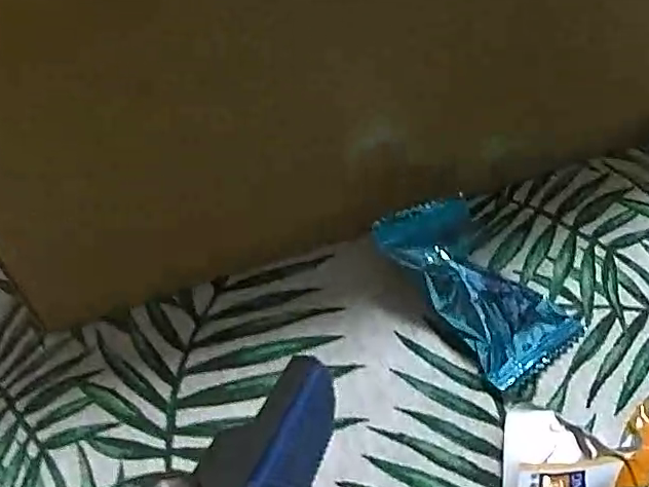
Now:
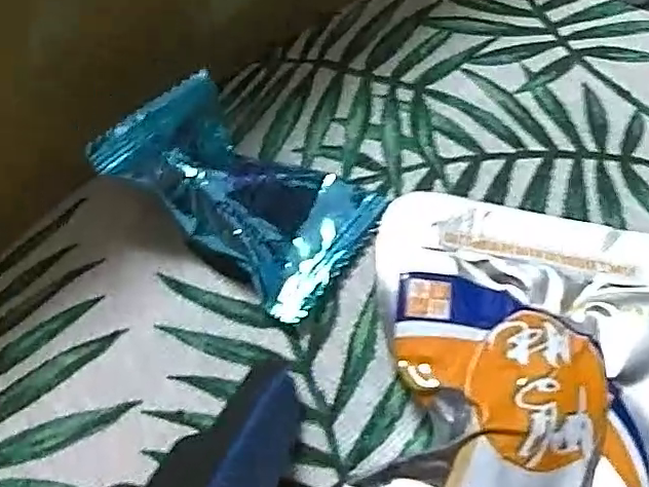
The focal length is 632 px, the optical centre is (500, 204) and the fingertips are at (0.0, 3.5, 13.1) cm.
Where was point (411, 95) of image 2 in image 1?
[604, 253]
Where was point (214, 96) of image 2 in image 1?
[465, 214]
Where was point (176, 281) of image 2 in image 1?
[410, 340]
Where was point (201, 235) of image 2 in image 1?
[446, 314]
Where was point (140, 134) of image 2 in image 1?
[411, 226]
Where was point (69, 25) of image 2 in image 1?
[397, 138]
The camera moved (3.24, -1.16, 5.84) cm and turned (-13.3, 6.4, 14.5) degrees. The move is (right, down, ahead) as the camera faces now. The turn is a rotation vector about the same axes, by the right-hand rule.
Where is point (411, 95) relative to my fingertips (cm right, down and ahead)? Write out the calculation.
Same point in image 1: (604, 253)
Lens distortion: small
Corrected for the turn = (604, 253) rotated by (13.3, -6.4, -14.5) degrees = (524, 88)
Disparity in x = 524 - 411 = 113 px
Pixels from centre = 524 - 500 = 24 px
Depth = (focal length * move right - pixels from centre * move ahead) / disparity = (632 * 3.24 - 24 * 5.84) / 113 = (2047.68 - 140.16) / 113 = 1907.52 / 113 = 16.9 cm
Right of the camera = (x - centre x) * depth / focal length = (411 - 500) * 16.9 / 632 = -2.4 cm
Down from the camera = (y - centre y) * depth / focal length = (95 - 204) * 16.9 / 632 = -2.9 cm
Offset = (right, down, depth) - fingertips = (-2.4, -2.9, 16.9) - (0.0, 3.5, 13.1) = (-2.4, -6.4, 3.8) cm
Between the fingers? no
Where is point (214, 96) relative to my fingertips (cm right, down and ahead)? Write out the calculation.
Same point in image 1: (465, 214)
Lens distortion: too large to triangulate
Estimated depth ~ 14.4 cm
Right of the camera ~ -7.1 cm
Down from the camera ~ -2.7 cm
Offset = (right, down, depth) - fingertips = (-7.1, -2.7, 14.4) - (0.0, 3.5, 13.1) = (-7.1, -6.2, 1.3) cm
Between the fingers? no
